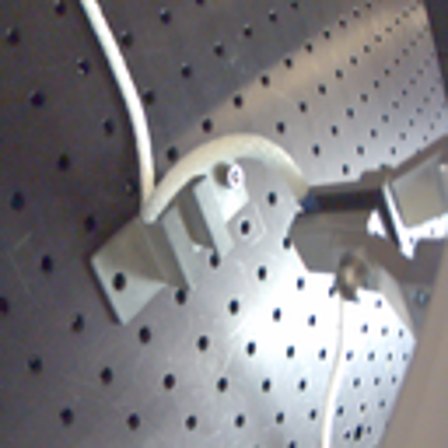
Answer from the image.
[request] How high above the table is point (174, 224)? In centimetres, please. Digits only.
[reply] 2.8
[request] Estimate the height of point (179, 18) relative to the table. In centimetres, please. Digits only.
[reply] 0.0
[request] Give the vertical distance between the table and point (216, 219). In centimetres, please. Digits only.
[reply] 2.8
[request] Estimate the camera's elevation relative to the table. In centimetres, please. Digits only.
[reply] 16.0
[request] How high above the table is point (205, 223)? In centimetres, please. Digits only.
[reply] 2.6
